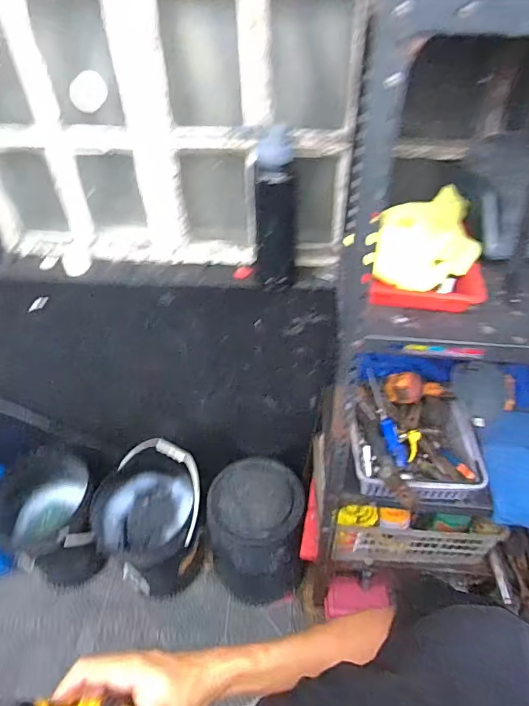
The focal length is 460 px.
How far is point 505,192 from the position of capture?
2.440 feet

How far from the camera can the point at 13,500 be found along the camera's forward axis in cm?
148.0

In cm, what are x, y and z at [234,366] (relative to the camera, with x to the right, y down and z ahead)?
(-7.4, 3.4, 110.3)

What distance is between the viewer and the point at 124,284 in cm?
94.7

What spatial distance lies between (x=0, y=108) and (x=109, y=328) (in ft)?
1.584

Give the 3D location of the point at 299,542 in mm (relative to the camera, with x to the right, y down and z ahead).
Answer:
(94, 500, 1205)

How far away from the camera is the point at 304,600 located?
1.392 m

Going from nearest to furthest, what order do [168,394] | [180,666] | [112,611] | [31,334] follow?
[180,666]
[31,334]
[168,394]
[112,611]

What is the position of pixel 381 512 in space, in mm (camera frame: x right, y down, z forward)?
(269, 367, 1050)

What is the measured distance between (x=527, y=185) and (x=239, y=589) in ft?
4.225

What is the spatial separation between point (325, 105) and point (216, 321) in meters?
0.471

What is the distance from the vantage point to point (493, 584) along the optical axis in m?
1.095

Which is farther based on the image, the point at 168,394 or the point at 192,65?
the point at 168,394

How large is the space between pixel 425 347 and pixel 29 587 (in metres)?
1.454

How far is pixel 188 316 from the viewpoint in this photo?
3.292 feet

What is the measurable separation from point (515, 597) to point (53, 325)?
49.01 inches

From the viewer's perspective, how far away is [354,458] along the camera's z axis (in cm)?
82.7

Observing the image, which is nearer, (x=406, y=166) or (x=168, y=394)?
(x=406, y=166)

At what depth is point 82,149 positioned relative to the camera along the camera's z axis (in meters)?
0.851

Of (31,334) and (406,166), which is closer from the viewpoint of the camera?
(406,166)

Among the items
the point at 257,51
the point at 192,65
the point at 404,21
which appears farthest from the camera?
the point at 192,65

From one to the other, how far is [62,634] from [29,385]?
0.791 meters

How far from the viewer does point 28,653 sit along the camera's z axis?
137.8 centimetres
